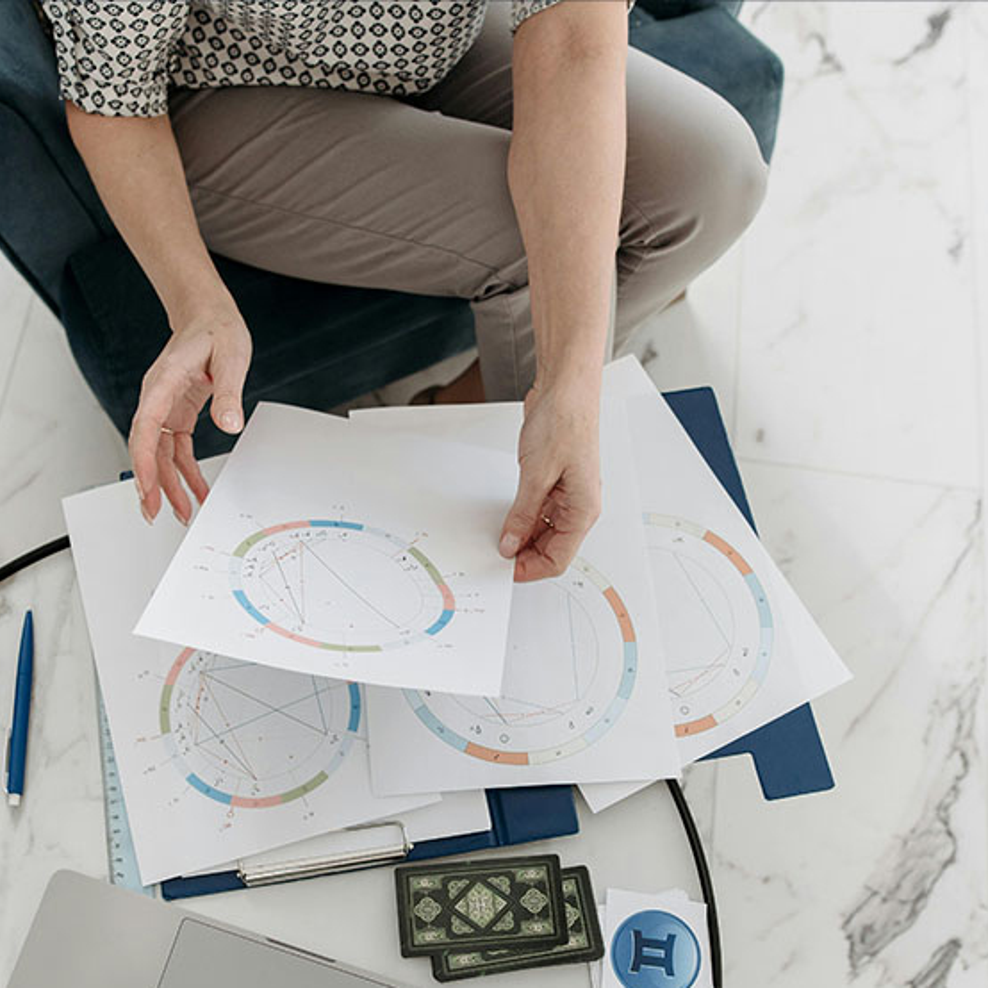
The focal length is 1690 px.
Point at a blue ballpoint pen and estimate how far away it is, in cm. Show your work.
Position in the image: (20, 719)
Opposite edges: (13, 805), (29, 612)
Size in the image = √((29 - 13)² + (805 - 612)²) = 194 px
Physical size ≈ 13.6 cm
Distance from the camera = focal length × physical size / size in the image = 1690 × 13.6 / 194 = 118.5 cm
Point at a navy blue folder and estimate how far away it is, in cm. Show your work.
Position in the image: (551, 805)
Opposite edges: (168, 897), (749, 519)
Size in the image = √((749 - 168)² + (897 - 519)²) = 693 px
Physical size ≈ 48.6 cm
Distance from the camera = focal length × physical size / size in the image = 1690 × 48.6 / 693 = 118.5 cm
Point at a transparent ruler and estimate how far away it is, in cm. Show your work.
Position in the image: (116, 821)
Opposite edges: (98, 703), (132, 890)
Size in the image = √((132 - 98)² + (890 - 703)²) = 190 px
Physical size ≈ 13.2 cm
Distance from the camera = focal length × physical size / size in the image = 1690 × 13.2 / 190 = 117.4 cm
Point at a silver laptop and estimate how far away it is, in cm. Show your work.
Position in the image: (156, 944)
Opposite edges: (31, 926), (393, 985)
Size in the image = √((393 - 31)² + (985 - 926)²) = 367 px
Physical size ≈ 24.3 cm
Distance from the camera = focal length × physical size / size in the image = 1690 × 24.3 / 367 = 111.9 cm
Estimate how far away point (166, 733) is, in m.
1.199
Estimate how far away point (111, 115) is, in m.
1.331
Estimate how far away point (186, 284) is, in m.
1.309
